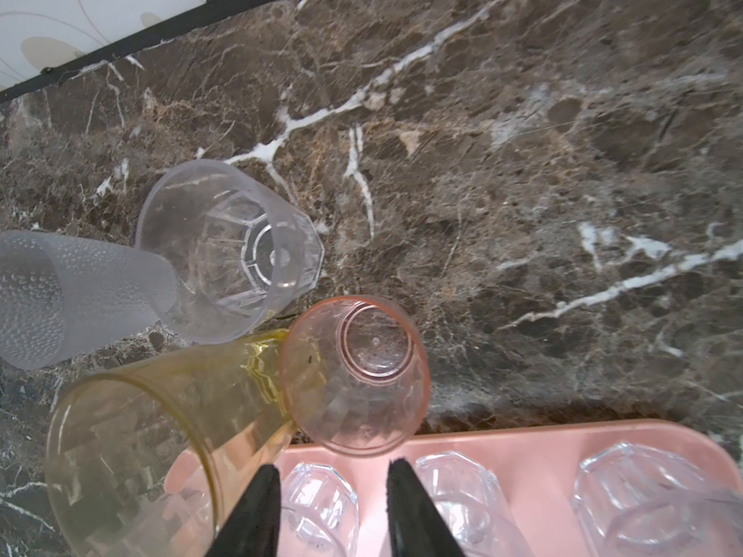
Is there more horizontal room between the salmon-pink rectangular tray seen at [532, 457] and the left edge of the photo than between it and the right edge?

yes

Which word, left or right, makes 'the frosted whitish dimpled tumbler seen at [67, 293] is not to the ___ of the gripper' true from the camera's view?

right

